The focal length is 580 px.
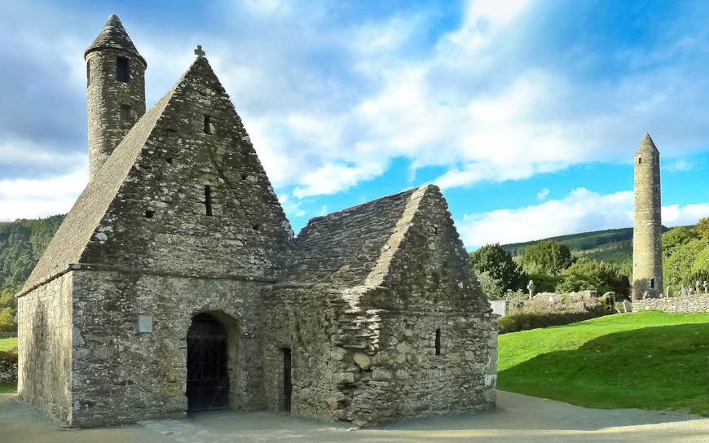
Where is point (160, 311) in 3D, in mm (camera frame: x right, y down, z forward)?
(-4736, 2194, 14062)

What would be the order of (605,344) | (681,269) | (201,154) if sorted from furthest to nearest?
(681,269) → (605,344) → (201,154)

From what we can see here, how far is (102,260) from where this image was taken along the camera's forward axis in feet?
44.3

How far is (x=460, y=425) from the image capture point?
12.9 meters

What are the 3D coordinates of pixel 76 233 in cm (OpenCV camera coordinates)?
(-799, 34, 1656)

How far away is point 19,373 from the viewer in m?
20.5

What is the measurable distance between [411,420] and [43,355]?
10.6 metres

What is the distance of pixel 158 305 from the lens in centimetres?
1406

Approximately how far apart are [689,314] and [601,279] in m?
29.6

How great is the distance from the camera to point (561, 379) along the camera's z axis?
19766mm

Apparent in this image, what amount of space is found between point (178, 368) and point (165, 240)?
3178mm

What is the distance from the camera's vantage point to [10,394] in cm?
2175

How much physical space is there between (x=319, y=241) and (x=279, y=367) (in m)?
3.78

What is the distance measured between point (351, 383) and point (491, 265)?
45.1 metres

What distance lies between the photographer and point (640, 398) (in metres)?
15.8

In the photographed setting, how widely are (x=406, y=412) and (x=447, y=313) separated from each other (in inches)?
103

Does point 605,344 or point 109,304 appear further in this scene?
point 605,344

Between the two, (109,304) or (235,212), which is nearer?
(109,304)

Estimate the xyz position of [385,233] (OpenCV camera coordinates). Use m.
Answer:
(0.77, 0.30, 14.62)

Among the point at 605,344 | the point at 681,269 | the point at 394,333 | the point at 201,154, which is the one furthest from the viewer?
the point at 681,269

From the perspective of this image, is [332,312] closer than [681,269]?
Yes

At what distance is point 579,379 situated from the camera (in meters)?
19.2

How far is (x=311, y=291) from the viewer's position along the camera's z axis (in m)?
13.8
